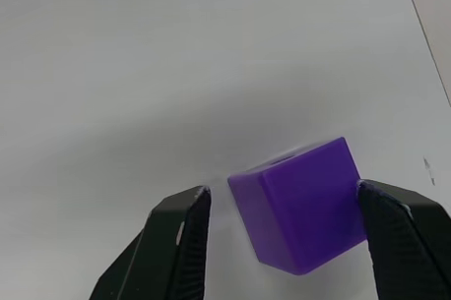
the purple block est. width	35 mm.
